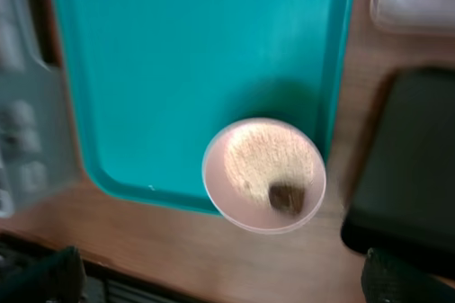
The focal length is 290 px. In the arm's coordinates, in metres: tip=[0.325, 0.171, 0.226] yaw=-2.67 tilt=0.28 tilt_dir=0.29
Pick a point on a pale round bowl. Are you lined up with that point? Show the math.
Pale round bowl: at (253, 216)
Going straight down, the gripper lands at: (283, 110)
Error right in the picture ≈ -0.022 m
Error up in the picture ≈ -0.112 m
Picture right, in the arm's axes = (cos(yaw), sin(yaw)) = (cos(-2.67), sin(-2.67)) = (-0.891, -0.454)
Picture up, in the arm's axes = (-sin(yaw), cos(yaw)) = (0.454, -0.891)
Move = error right × picture right + error up × picture up = -0.022 × (-0.891, -0.454) + (-0.112) × (0.454, -0.891) = (-0.031, 0.110) m
Goal = tip + move = (0.325, 0.171) + (-0.031, 0.110) = (0.294, 0.281) m
Length of the move = √((-0.031)² + 0.110²) = 0.114 m
Lined up (within 0.02 m)? 0.114 ≥ 0.02, so no
